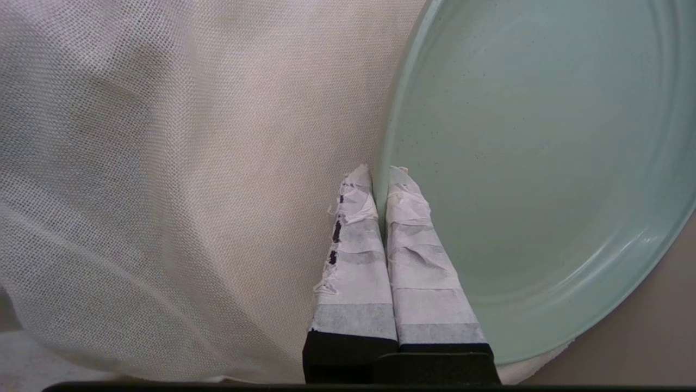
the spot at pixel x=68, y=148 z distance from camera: 10.0 cm
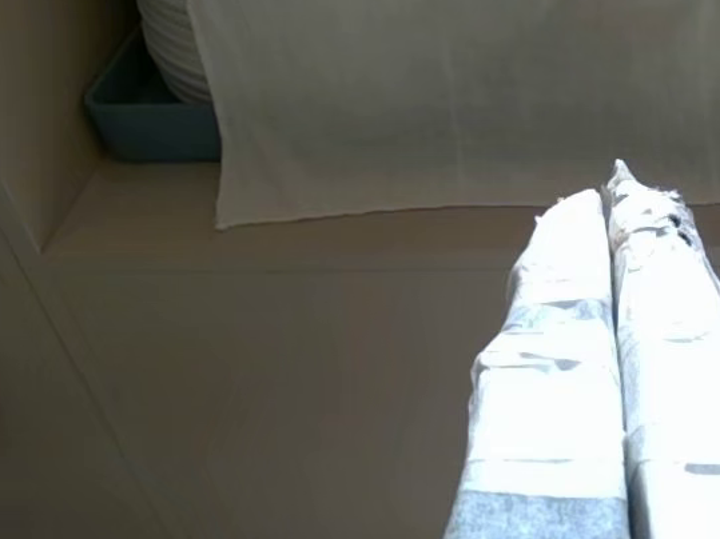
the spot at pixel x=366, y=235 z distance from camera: 48.9 cm
